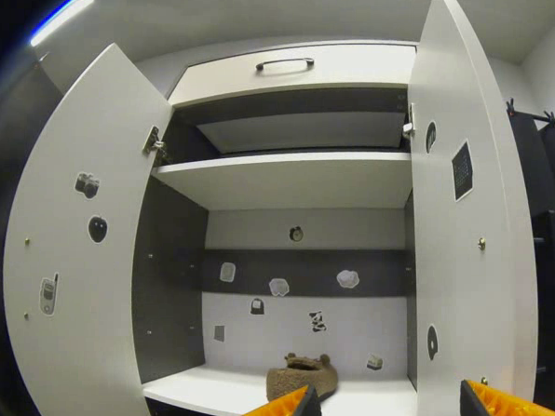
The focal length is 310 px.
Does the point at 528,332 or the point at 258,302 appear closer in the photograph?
the point at 528,332

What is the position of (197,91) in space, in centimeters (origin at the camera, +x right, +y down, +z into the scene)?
(-19.4, -28.3, 59.4)

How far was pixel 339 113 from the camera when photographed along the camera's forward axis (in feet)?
2.013

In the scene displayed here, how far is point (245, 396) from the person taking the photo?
0.440 m

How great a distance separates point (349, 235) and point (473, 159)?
0.521 metres

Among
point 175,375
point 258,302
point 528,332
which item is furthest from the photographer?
point 258,302

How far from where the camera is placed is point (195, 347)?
650 millimetres

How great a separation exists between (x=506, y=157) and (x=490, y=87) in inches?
2.78

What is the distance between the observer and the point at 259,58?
1.958 feet

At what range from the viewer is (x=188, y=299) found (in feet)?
2.220

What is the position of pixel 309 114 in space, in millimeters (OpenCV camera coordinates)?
(57, -235, 631)

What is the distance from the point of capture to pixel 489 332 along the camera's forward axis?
5.01 inches

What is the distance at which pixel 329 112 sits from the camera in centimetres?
61.7

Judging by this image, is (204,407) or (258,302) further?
(258,302)

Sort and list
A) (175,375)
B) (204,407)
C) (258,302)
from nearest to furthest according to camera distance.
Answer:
(204,407) < (175,375) < (258,302)

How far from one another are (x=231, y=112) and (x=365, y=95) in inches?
11.34

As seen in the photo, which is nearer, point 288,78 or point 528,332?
point 528,332

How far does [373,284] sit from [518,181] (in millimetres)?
553

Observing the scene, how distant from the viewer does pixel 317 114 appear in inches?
24.92

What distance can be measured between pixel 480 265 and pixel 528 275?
0.047m

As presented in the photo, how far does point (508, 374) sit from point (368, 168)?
44.0 cm

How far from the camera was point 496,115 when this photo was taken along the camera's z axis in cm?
14.6

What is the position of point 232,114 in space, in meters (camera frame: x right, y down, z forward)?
(-0.115, -0.235, 0.644)
